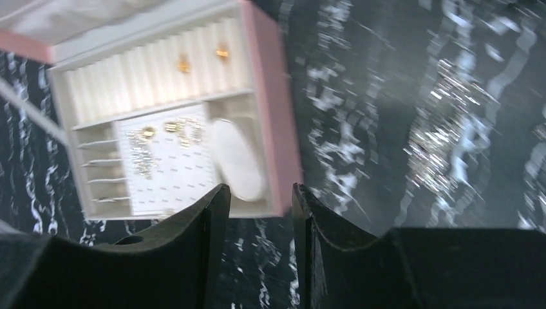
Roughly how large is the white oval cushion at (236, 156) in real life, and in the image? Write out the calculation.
True size ≈ 6.7 cm
Endpoints: (228, 120), (246, 201)
Apparent size = sqrt((246 - 228)^2 + (201 - 120)^2) = 83 px
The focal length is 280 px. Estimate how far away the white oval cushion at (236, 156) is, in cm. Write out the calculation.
Depth = focal length * true size / apparent size = 280 * 6.7 / 83 = 22.6 cm
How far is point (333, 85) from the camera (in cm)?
27.1
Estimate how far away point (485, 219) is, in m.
0.24
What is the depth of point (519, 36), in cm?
21.6
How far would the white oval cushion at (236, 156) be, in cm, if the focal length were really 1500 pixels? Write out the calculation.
Depth = focal length * true size / apparent size = 1500 * 6.7 / 83 = 121.1 cm
